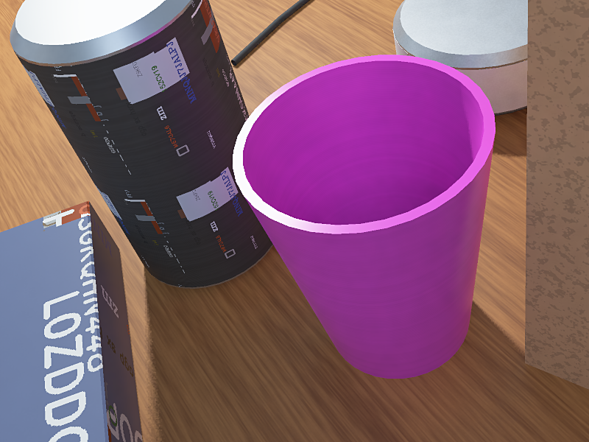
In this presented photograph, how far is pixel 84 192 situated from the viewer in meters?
0.362

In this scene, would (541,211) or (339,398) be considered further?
(339,398)

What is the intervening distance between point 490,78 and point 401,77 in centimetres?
10.1

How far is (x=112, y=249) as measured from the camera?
314 mm

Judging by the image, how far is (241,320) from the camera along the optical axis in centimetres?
28.5

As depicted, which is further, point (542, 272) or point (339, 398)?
point (339, 398)

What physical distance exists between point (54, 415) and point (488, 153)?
0.522 ft

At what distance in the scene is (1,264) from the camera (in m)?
0.288

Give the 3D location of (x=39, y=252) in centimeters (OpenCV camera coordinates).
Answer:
(-10.3, 1.3, 28.8)

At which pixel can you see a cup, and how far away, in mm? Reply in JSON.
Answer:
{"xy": [368, 172], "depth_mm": 254}

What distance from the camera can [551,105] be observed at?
160mm

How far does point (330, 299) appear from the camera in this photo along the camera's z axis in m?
0.214

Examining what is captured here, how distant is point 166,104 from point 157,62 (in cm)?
1.5

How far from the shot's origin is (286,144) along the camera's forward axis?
0.764 feet

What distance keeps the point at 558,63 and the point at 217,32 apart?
0.426ft

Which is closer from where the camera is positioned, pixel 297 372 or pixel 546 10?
pixel 546 10

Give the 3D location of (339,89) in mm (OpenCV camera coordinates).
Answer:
(15, -43, 233)

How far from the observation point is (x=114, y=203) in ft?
0.880
